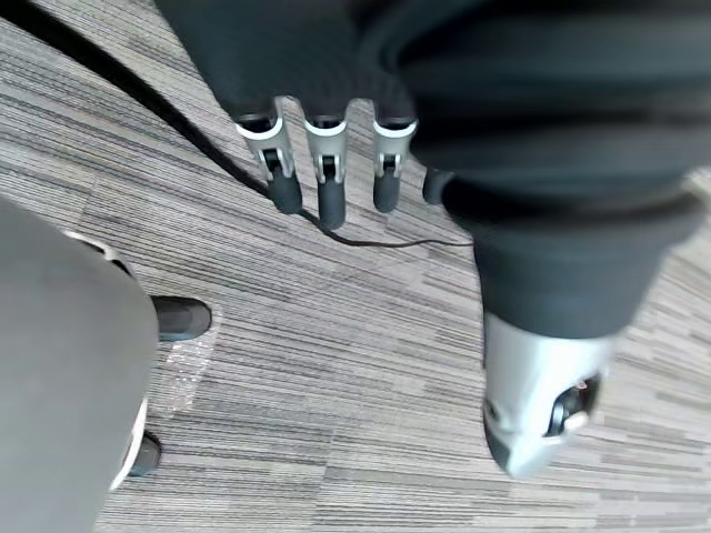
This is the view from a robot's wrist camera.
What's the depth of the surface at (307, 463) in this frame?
The camera is 60 centimetres from the surface at (307, 463).
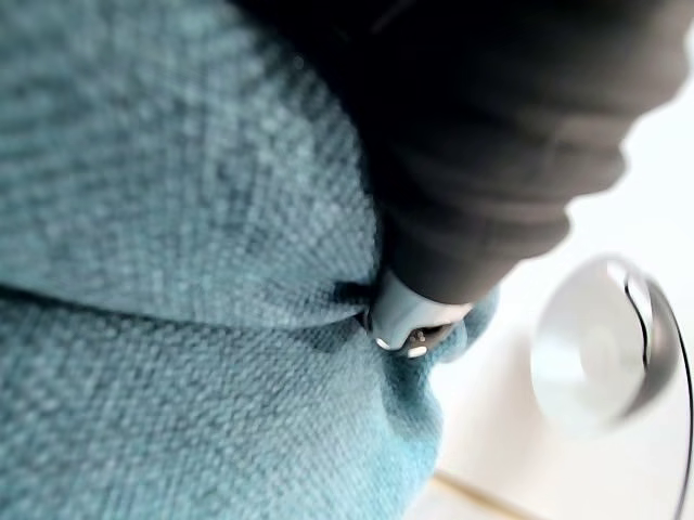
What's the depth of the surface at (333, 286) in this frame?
The camera is 8 centimetres from the surface at (333, 286).
